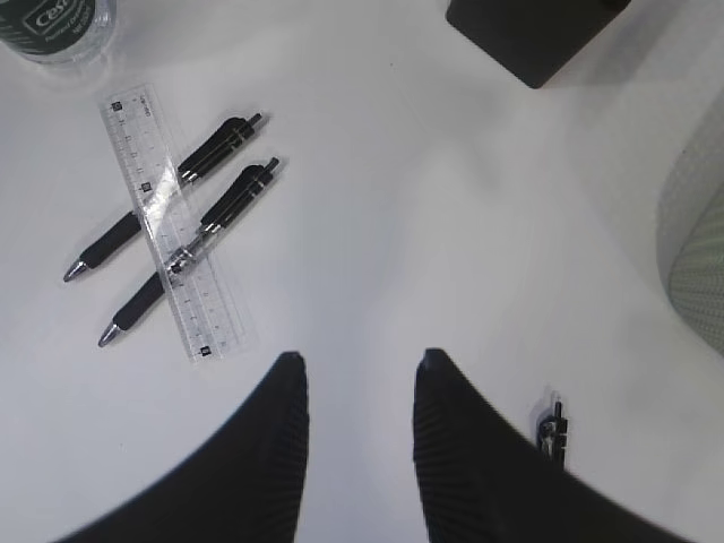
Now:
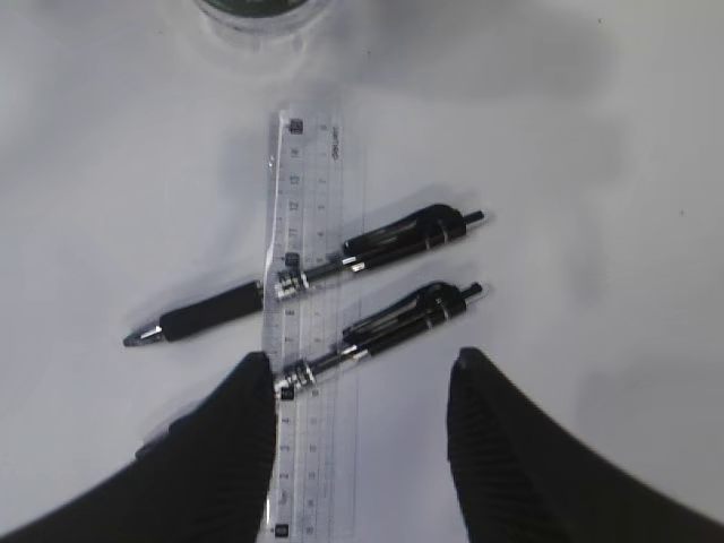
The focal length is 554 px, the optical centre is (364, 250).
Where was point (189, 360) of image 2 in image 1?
[109, 276]
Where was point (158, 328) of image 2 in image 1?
[81, 263]
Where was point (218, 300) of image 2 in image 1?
[111, 228]
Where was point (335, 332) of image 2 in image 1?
[194, 221]
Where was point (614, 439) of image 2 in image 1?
[399, 221]
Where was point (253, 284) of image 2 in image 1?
[130, 213]
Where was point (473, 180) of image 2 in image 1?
[247, 97]
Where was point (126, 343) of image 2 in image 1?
[64, 279]
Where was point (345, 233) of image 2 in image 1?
[178, 160]
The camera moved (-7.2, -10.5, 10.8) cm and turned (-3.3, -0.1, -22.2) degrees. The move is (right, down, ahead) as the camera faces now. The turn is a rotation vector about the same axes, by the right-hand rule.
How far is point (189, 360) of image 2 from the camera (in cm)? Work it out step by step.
In image 1: (109, 276)
Lens distortion: small
Corrected for the turn = (109, 276) rotated by (3.3, 0.1, 22.2) degrees = (124, 146)
Disparity in y = 146 - 360 = -214 px
Pixels from centre = 146 - 250 = -104 px
Depth = (focal length * move down - pixels from centre * move ahead) / disparity = (554 * (-10.5) - (-104) * 10.8) / (-214) = (-5817 - (-1123.2)) / (-214) = -4693.8 / (-214) = 21.9 cm
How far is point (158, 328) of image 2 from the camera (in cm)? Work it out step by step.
In image 1: (81, 263)
Lens distortion: small
Corrected for the turn = (81, 263) rotated by (3.3, 0.1, 22.2) degrees = (103, 124)
Disparity in y = 124 - 328 = -204 px
Pixels from centre = 124 - 250 = -126 px
Depth = (focal length * move down - pixels from centre * move ahead) / disparity = (554 * (-10.5) - (-126) * 10.8) / (-204) = (-5817 - (-1360.8)) / (-204) = -4456.2 / (-204) = 21.8 cm
